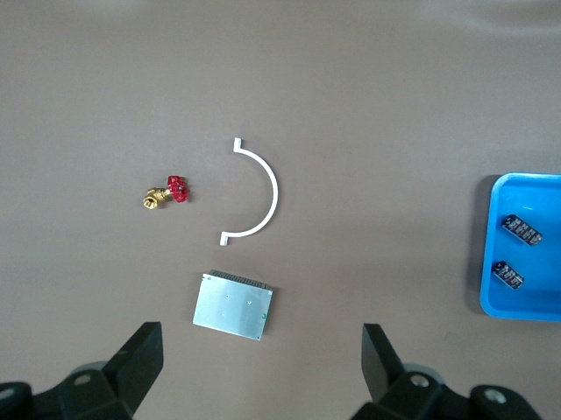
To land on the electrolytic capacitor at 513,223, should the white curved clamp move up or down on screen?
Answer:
Down
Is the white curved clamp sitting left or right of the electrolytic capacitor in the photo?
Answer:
Left
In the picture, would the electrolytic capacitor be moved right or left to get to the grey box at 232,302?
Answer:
Left
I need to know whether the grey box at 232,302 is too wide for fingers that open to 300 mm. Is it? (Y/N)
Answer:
N
